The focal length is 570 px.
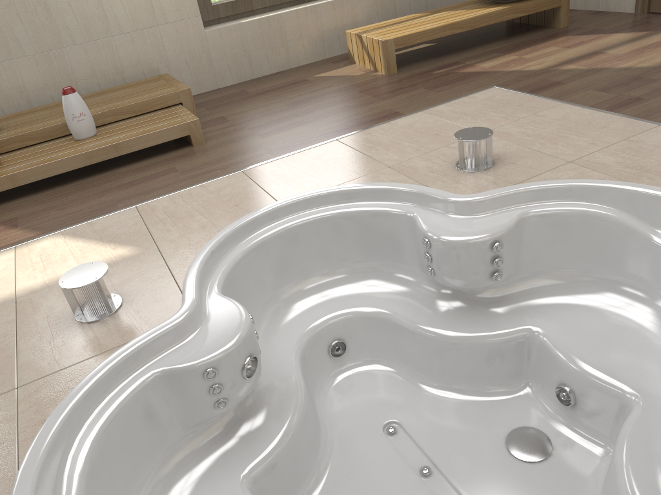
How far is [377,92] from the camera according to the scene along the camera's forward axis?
342 centimetres

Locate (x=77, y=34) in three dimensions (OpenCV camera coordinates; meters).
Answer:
(-1.61, -1.35, 3.63)

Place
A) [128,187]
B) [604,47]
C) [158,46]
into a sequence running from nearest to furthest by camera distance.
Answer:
[128,187]
[604,47]
[158,46]

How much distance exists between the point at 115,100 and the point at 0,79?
0.80m

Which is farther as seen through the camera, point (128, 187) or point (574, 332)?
point (128, 187)

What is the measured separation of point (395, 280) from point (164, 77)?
90.7 inches

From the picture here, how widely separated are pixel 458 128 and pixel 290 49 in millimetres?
2072

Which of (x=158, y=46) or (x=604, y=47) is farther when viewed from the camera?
(x=158, y=46)

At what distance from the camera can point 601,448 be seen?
181 cm

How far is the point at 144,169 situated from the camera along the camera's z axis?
2.91 metres

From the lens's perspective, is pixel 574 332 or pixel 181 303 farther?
pixel 574 332

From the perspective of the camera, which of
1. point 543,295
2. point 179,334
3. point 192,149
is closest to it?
point 179,334

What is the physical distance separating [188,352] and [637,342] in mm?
1421

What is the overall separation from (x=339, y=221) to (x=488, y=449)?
99cm

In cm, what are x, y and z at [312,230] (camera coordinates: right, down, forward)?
(-7, -7, 227)

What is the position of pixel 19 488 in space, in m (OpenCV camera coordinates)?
(-0.66, 0.51, 1.21)

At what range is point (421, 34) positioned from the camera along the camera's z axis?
12.1 ft

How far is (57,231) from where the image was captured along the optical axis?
2.40 m

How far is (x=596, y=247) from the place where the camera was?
6.61 feet

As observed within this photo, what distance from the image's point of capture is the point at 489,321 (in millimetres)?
2065

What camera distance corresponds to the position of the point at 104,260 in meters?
2.10

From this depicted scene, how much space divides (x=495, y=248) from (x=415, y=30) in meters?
2.29

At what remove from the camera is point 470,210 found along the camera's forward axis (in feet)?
6.67
